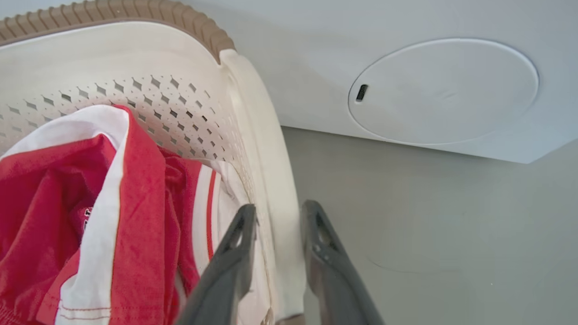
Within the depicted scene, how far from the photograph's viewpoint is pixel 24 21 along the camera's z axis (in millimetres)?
157

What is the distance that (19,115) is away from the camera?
0.184m

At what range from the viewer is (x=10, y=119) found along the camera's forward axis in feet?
0.603

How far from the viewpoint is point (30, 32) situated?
0.159 m

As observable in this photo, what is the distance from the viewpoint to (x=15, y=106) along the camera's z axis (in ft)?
0.590

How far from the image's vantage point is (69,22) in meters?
0.157

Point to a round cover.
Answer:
(442, 89)

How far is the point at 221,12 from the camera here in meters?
0.186

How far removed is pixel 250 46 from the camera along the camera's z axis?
20.8cm
